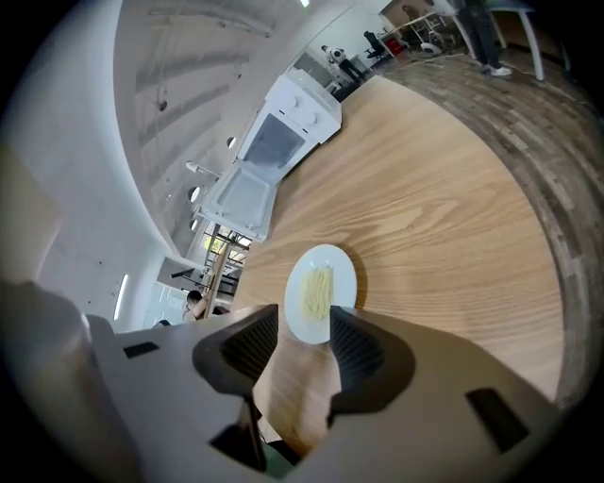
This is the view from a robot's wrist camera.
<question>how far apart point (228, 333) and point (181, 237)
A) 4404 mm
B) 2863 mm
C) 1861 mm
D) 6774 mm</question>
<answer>D)</answer>
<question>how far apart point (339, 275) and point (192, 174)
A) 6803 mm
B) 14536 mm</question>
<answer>A)</answer>
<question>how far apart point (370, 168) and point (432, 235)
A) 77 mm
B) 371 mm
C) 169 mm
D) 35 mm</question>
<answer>C)</answer>
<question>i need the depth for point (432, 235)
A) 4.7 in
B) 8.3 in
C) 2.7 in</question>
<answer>A)</answer>
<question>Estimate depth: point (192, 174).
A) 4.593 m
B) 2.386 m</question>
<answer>A)</answer>
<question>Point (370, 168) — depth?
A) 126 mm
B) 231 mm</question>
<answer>B)</answer>
